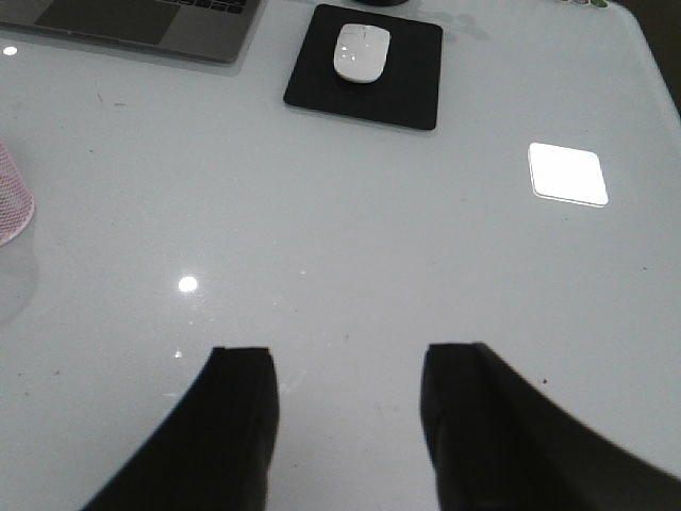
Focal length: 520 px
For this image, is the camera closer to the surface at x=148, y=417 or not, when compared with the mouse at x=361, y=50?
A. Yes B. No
A
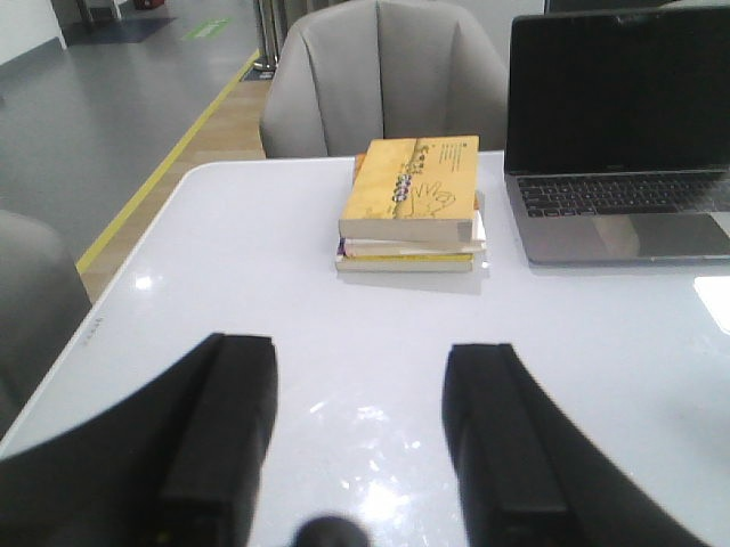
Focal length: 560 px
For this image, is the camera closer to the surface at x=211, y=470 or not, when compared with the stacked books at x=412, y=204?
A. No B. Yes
B
